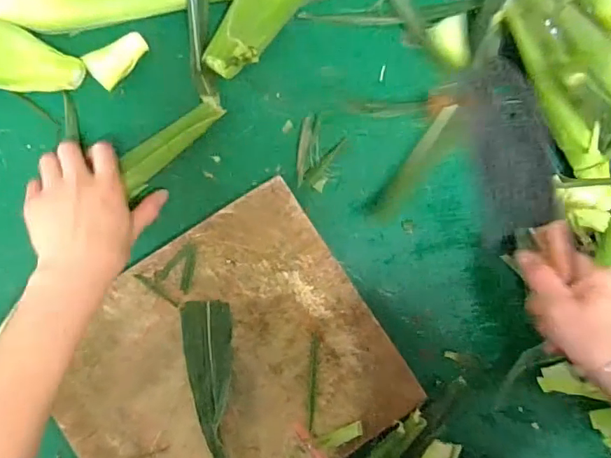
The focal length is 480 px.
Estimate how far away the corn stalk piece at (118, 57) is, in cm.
47.4
